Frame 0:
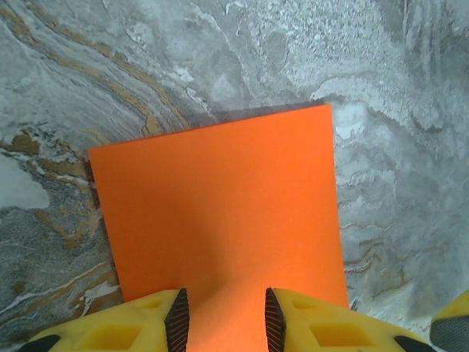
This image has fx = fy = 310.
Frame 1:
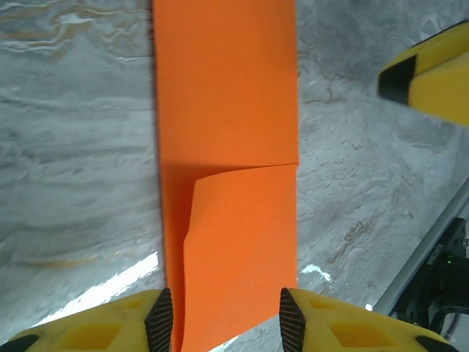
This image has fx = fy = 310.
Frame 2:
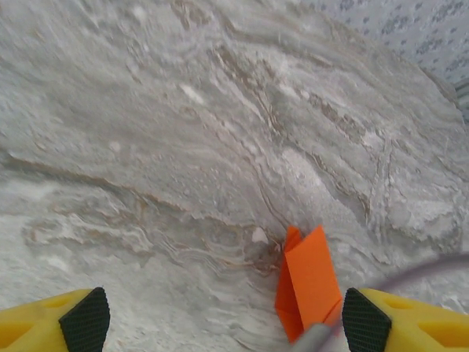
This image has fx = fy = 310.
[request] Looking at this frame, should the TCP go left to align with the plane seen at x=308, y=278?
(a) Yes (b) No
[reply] b
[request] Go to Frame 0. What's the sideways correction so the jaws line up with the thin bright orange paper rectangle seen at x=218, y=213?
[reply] 0.003 m to the left
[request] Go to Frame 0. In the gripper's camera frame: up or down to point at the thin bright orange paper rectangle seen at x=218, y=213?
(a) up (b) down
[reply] a
